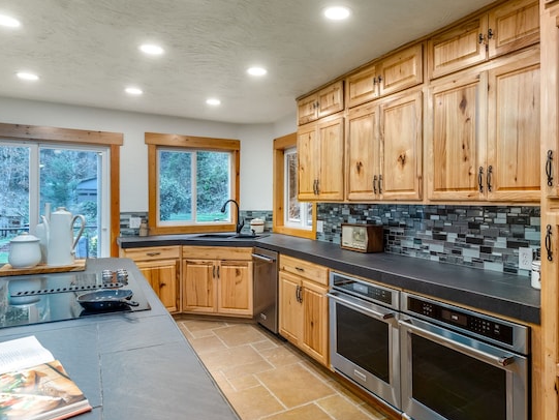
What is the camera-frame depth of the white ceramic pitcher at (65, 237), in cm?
223.0
